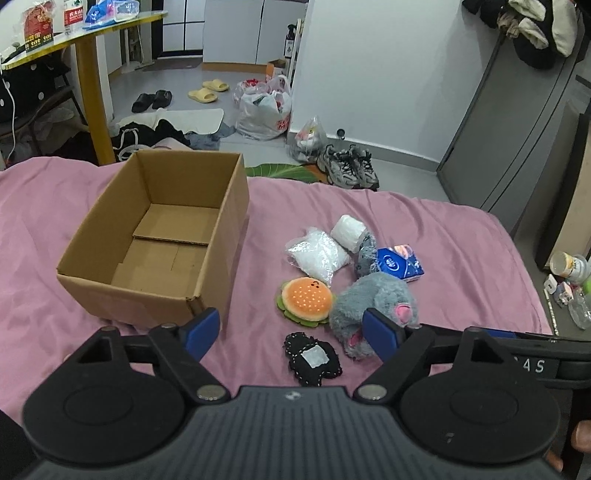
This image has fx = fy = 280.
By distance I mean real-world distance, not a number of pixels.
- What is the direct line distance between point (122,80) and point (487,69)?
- approximately 107.7 in
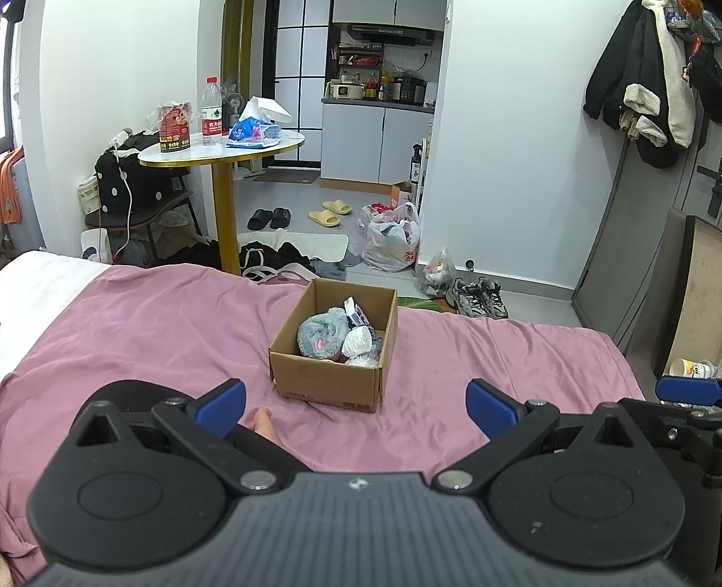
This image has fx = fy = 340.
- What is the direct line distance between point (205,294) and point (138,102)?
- approximately 52.8 in
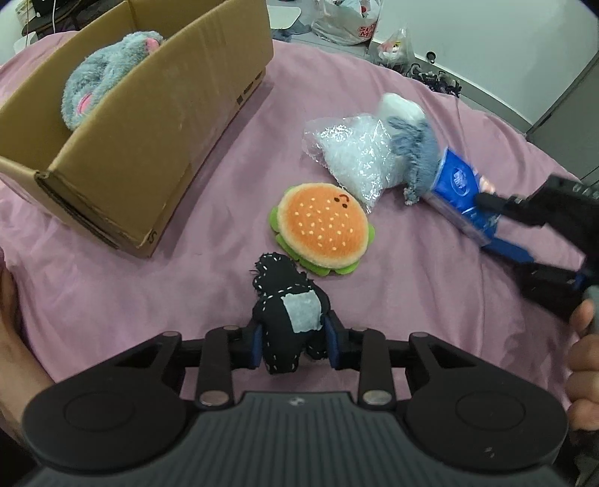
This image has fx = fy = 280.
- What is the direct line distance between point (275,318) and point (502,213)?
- approximately 6.5 in
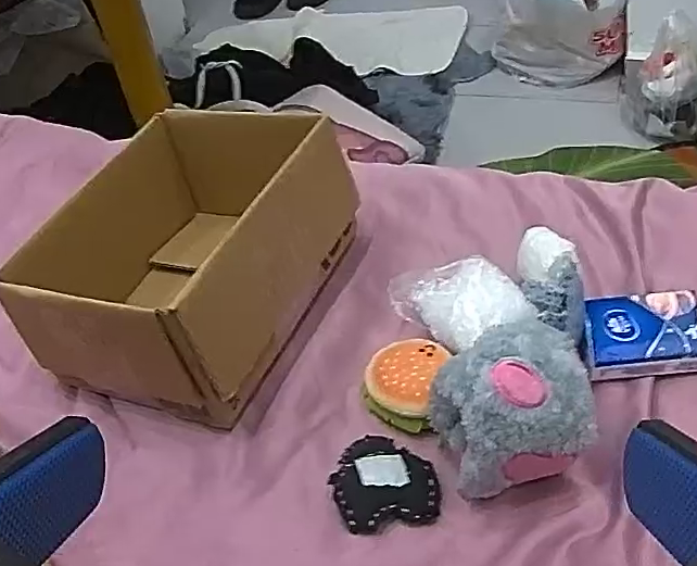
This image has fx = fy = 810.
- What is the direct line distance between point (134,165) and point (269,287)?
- approximately 6.7 in
